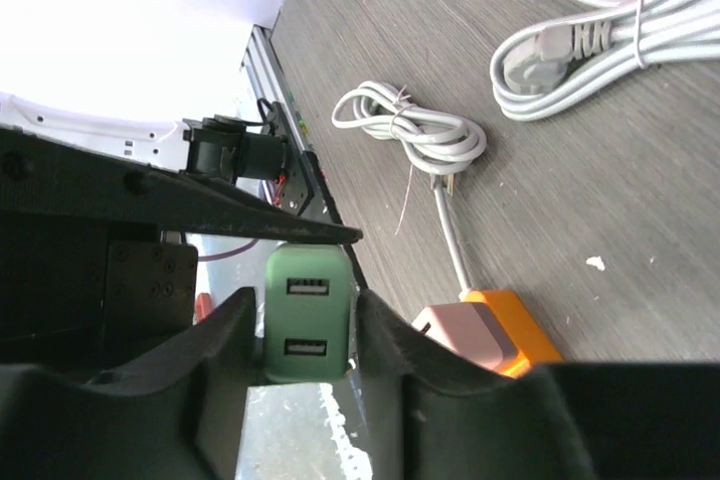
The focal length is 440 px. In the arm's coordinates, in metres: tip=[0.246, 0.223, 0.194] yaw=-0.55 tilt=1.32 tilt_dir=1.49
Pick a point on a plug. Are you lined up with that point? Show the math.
Plug: pixel (310, 269)
Where the gripper would land if it went straight down: (594, 304)
Offset right in the picture ~ 0.023 m (measured parallel to the ground, though from here the point appears left of the landing spot)
Offset up in the picture ~ 0.007 m
Picture right, in the arm's axes = (cos(yaw), sin(yaw)) = (cos(-0.55), sin(-0.55)) = (0.853, -0.523)
Picture up, in the arm's axes = (-sin(yaw), cos(yaw)) = (0.523, 0.853)
Move = offset right * picture right + offset up * picture up = 0.023 * (0.853, -0.523) + 0.007 * (0.523, 0.853) = (0.023, -0.006) m
New position = tip + move = (0.246, 0.223) + (0.023, -0.006) = (0.269, 0.217) m
Distance to move = sqrt(0.023**2 + (-0.006)**2) = 0.024 m
Lined up (within 0.02 m)? 0.024 >= 0.02, so no
